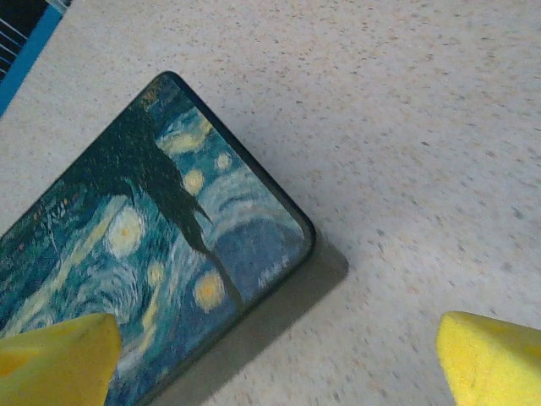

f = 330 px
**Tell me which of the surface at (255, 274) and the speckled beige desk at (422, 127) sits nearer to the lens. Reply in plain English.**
The surface at (255, 274), it seems.

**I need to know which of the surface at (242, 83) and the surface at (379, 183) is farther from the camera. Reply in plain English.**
My answer is the surface at (242, 83).

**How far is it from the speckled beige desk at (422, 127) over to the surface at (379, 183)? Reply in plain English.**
Roughly 5.0 cm.

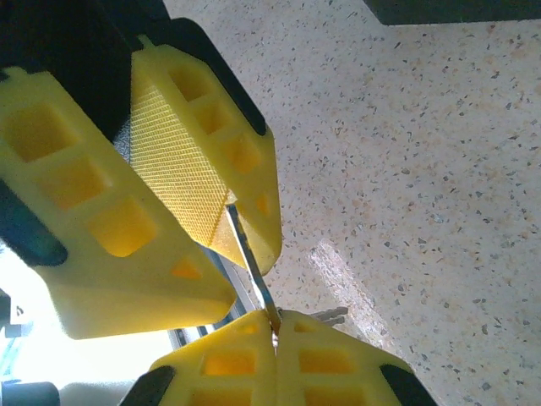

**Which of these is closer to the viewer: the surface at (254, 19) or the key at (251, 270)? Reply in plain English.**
The key at (251, 270) sits closer.

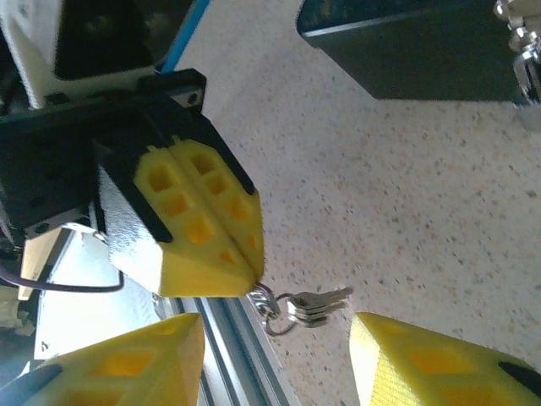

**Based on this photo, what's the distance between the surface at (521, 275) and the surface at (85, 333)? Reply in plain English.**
About 62.8 cm.

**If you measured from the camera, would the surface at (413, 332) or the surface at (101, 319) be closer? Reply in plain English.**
The surface at (413, 332) is closer.

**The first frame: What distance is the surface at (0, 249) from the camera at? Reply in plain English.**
That's 24.6 cm.

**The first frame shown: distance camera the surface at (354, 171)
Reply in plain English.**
The camera is 24.2 cm from the surface at (354, 171).

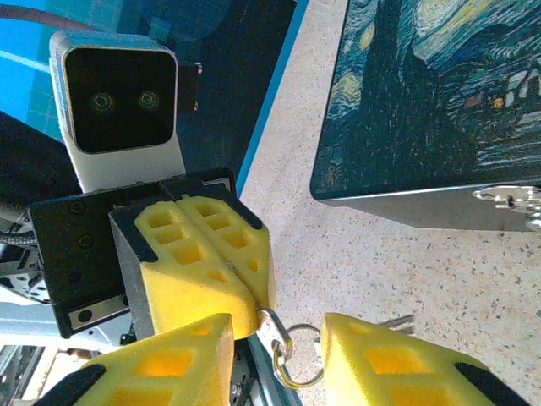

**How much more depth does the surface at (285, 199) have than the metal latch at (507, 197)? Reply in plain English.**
My estimate is 35.1 cm.

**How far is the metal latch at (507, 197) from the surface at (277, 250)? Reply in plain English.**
My estimate is 34.2 cm.

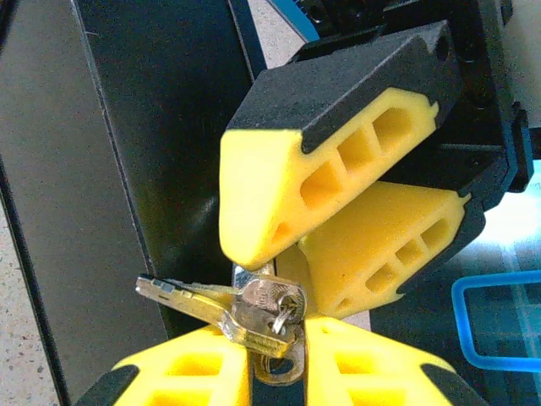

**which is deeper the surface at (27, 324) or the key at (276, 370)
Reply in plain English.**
the surface at (27, 324)

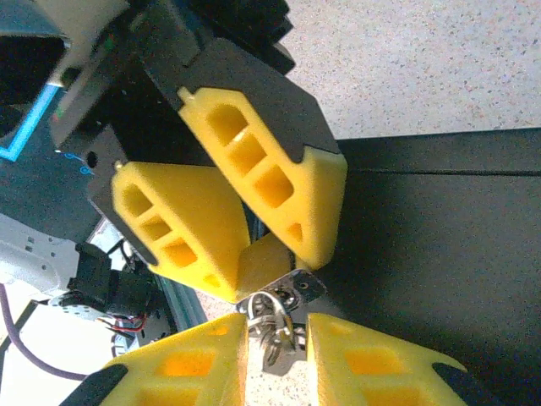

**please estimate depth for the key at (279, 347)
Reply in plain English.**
9.7 cm from the camera.

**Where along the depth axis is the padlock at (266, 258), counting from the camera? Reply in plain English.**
Somewhere near 11.5 cm.

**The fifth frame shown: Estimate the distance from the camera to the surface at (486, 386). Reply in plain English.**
46.9 cm, roughly.

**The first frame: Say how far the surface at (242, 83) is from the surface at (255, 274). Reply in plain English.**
Just about 22.6 cm.

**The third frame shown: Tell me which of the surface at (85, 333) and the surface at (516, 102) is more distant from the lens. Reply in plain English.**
Farther: the surface at (85, 333)

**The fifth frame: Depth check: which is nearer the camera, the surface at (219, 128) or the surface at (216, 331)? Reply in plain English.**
The closer one is the surface at (216, 331).

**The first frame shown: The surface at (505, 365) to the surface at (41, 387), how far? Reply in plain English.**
Looks like 9.3 cm.

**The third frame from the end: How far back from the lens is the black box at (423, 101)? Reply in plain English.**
About 14.0 cm from the camera.

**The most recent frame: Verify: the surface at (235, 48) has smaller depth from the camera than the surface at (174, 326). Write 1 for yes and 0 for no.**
1

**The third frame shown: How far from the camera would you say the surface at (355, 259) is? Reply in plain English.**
Its depth is about 22.3 cm.

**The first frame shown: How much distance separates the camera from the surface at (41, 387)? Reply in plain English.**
It's about 6.5 cm away.

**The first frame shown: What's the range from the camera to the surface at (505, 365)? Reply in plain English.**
The depth is 6.6 cm.

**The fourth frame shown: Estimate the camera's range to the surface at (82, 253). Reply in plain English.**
Looks like 14.0 cm.

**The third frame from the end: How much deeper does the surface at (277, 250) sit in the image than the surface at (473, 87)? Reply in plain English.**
31.7 cm farther.

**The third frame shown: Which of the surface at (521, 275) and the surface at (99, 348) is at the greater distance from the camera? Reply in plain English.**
Looks like the surface at (521, 275).

